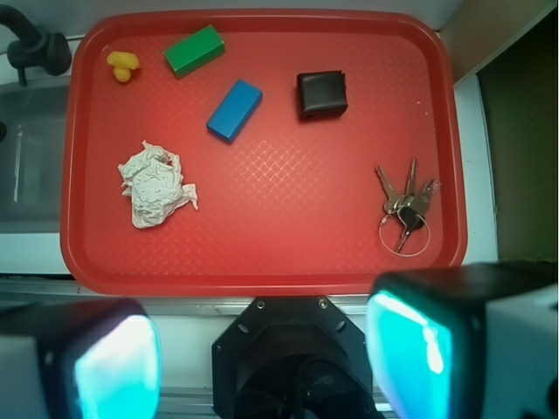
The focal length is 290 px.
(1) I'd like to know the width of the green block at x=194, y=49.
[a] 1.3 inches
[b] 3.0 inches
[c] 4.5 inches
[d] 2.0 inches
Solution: [a]
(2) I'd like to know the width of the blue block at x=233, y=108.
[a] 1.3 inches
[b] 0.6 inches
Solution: [a]
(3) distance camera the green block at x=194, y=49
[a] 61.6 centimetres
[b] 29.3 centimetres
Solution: [b]
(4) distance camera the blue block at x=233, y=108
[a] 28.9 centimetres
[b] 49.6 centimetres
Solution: [a]
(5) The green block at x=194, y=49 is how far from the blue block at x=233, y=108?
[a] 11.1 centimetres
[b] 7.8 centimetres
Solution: [b]
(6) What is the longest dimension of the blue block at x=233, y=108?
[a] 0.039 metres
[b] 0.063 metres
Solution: [b]
